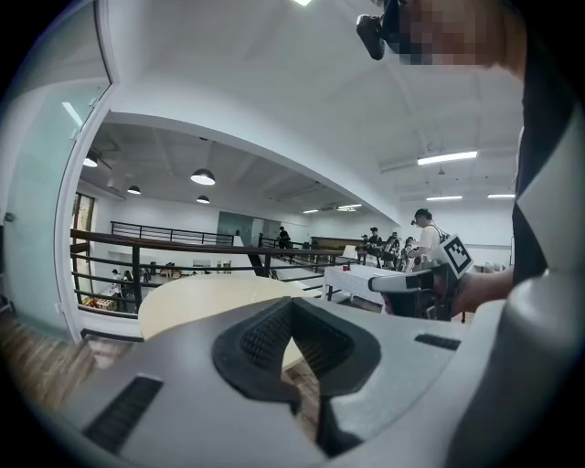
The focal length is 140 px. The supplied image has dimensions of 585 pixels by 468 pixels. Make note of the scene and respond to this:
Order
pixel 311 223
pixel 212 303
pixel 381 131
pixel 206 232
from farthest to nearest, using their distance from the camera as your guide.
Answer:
pixel 311 223
pixel 206 232
pixel 381 131
pixel 212 303

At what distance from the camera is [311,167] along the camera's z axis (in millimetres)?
1947

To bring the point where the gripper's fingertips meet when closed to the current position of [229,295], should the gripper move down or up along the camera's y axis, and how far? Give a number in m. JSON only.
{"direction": "down", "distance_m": 0.350}

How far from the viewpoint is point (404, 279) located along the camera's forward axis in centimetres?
17.8

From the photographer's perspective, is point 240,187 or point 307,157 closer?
point 307,157

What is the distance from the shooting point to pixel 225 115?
47.42 inches

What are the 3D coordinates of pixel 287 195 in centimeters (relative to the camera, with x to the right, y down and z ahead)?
(-25.0, -186.0, 675.2)

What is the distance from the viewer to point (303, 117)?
1948 millimetres

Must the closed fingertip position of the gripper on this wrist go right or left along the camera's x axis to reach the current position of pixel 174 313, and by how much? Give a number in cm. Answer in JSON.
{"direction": "left", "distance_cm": 54.9}

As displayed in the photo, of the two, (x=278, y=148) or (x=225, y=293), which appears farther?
(x=278, y=148)

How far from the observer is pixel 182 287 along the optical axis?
724 mm

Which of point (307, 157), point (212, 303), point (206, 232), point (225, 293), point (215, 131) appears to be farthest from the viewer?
point (206, 232)

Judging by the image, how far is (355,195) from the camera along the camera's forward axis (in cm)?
275.9

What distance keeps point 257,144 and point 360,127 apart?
2.612 m

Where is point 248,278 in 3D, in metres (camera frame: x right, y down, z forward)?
(-0.394, 0.412, 1.160)

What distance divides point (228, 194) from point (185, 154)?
284.9 centimetres

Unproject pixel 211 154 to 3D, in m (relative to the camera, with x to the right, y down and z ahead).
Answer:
(-2.763, -2.680, 3.946)

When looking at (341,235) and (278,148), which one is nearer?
(278,148)

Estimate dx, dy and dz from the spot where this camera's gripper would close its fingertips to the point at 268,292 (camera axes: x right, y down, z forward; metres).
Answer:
(-0.179, 0.377, 0.808)

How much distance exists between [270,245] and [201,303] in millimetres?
6650

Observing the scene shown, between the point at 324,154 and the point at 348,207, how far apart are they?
188.83 inches

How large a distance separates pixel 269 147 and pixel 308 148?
74.1 cm

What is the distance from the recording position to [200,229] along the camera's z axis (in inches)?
238.56

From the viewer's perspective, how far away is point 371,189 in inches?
132.34

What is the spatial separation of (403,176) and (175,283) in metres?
5.985

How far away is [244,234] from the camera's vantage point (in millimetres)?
7103

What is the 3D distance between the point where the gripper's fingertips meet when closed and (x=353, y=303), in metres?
2.971
